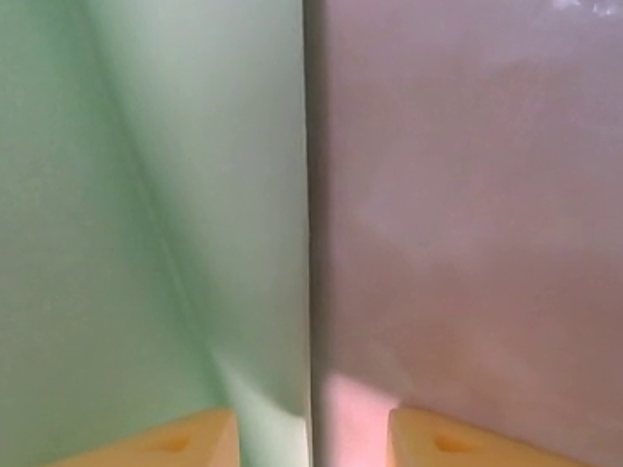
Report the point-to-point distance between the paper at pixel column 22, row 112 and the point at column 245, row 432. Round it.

6 centimetres.

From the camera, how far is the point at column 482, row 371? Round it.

8 centimetres.

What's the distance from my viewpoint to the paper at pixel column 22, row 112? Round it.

7 centimetres.

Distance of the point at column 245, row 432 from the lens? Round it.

10 centimetres.

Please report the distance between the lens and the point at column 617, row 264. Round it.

6 centimetres.

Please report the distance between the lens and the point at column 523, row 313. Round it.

7 centimetres.

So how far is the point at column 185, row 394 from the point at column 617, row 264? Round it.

6 centimetres.

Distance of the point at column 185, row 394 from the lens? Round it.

9 centimetres.

